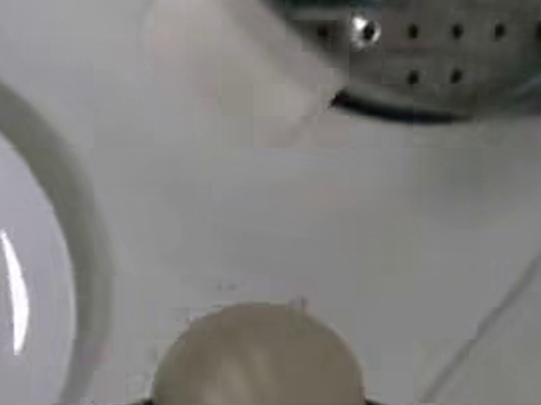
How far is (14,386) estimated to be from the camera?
443mm

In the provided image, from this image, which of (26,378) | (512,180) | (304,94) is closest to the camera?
(304,94)

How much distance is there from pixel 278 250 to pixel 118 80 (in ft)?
0.548

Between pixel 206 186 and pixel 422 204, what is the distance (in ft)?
0.558

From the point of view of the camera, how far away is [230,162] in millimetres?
483

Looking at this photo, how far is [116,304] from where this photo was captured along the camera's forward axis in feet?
1.544

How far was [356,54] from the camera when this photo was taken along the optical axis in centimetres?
34.5

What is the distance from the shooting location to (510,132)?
53.9 cm

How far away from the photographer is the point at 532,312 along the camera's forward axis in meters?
0.557

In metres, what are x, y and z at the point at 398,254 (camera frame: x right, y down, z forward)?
(0.099, 0.041, 0.523)

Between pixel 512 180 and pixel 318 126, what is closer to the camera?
pixel 318 126

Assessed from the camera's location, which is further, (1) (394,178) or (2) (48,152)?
(1) (394,178)

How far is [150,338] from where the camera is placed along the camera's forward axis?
18.87 inches

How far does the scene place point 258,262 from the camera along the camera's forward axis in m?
0.495

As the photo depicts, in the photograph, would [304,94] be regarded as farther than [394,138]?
No

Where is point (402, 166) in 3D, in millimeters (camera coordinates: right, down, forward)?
(100, -26, 518)

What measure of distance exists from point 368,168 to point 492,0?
17.6 centimetres

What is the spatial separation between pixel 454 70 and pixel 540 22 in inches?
2.01

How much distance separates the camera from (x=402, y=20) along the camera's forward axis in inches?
13.76

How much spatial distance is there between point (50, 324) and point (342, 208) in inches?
9.02

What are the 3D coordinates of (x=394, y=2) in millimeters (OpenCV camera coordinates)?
(61, -99, 348)

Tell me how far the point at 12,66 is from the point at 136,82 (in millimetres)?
82

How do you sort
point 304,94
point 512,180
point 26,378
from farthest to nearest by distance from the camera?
point 512,180, point 26,378, point 304,94
